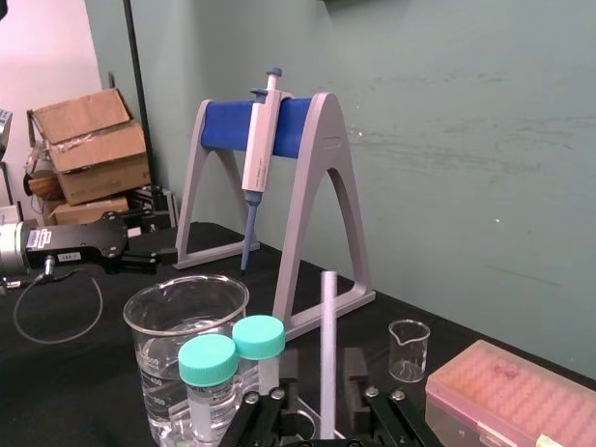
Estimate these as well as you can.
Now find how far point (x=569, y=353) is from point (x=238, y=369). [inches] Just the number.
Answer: 24.7
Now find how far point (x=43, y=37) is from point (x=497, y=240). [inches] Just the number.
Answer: 101.2
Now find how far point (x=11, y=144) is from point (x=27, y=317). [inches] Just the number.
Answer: 87.8
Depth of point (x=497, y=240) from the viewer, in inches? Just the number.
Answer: 26.1
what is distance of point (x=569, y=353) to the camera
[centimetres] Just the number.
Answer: 61.3
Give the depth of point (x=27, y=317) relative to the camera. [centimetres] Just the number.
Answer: 50.4
